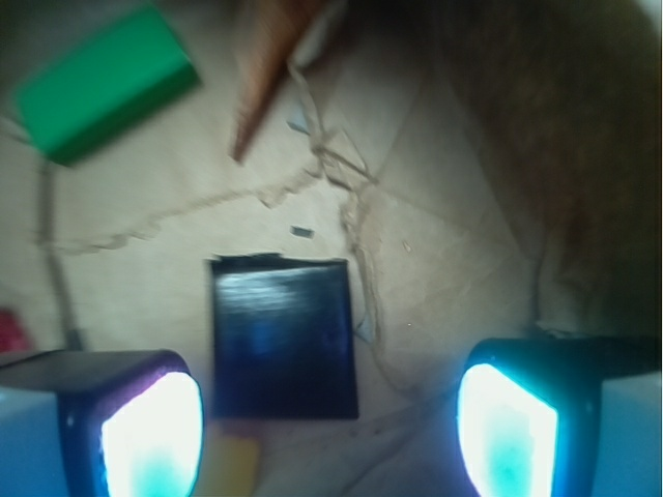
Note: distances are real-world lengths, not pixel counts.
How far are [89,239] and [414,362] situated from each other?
0.126 m

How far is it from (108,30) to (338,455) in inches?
6.83

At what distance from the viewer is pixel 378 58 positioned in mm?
128

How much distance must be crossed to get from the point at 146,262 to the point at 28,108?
72 millimetres

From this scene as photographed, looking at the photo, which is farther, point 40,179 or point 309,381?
point 40,179

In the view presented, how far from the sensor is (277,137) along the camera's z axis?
12.7cm

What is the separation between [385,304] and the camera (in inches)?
4.70

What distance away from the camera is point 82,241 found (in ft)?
0.405

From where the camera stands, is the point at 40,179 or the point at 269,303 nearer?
the point at 269,303

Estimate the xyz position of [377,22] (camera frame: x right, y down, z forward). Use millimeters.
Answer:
(24, -90, 129)

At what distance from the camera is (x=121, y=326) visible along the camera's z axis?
12.0cm

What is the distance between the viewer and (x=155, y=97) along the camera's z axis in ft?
0.402

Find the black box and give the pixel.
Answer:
[283,338]

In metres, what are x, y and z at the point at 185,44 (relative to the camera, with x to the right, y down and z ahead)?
(-0.051, -0.083, 0.129)

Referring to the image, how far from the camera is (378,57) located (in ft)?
0.420

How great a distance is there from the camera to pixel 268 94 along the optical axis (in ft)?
0.418

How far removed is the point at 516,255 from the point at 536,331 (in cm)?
2.8
